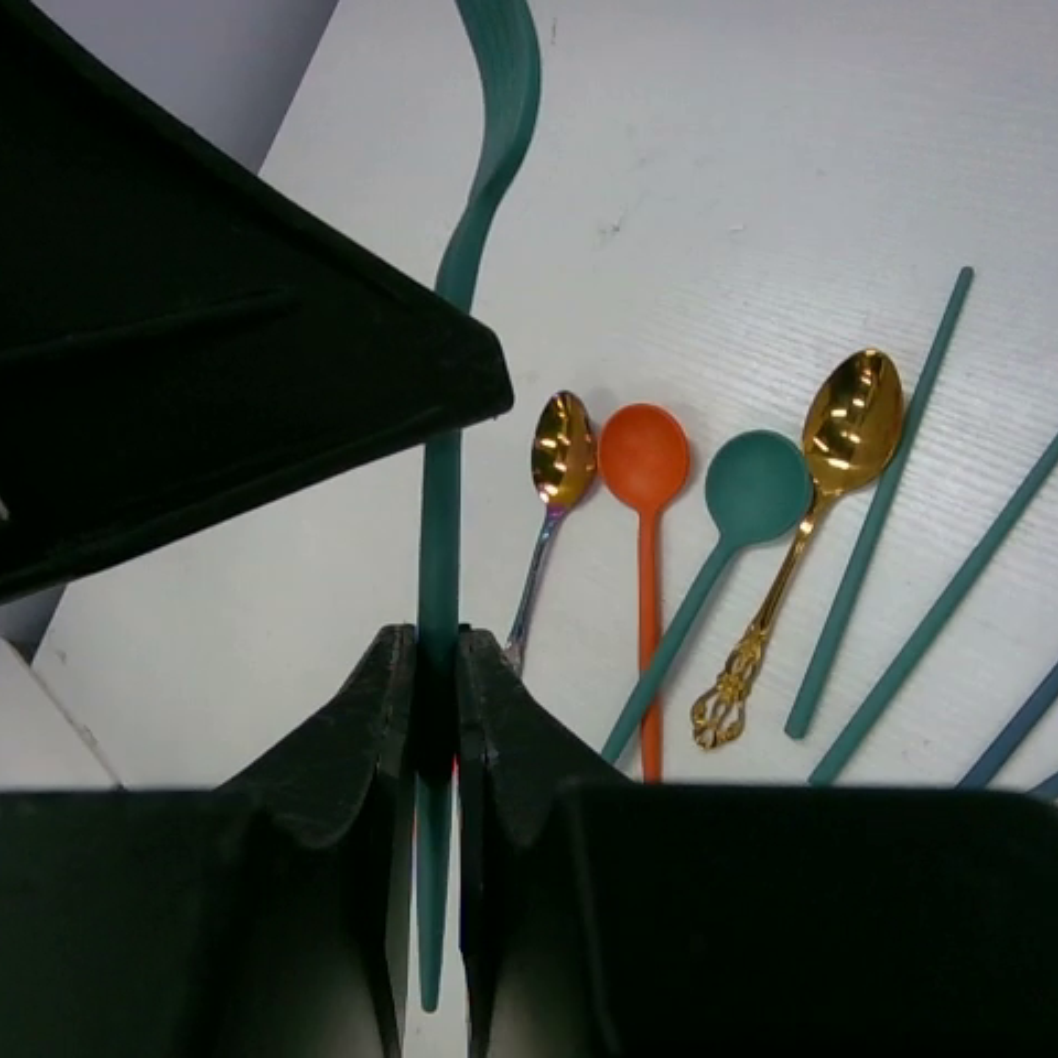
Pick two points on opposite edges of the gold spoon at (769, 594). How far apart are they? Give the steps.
Actual size: about 16.2 cm
Edge pixels: (696, 742), (889, 357)
Apparent size = sqrt((889 - 696)^2 + (742 - 357)^2) = 431 px
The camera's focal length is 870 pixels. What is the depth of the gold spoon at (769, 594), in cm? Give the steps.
Depth = focal length * actual size / apparent size = 870 * 16.2 / 431 = 32.7 cm
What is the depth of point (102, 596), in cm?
59.1
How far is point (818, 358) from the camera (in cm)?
34.7
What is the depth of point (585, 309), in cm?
41.5
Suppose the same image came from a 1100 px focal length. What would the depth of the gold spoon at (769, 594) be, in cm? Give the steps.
Depth = focal length * actual size / apparent size = 1100 * 16.2 / 431 = 41.3 cm
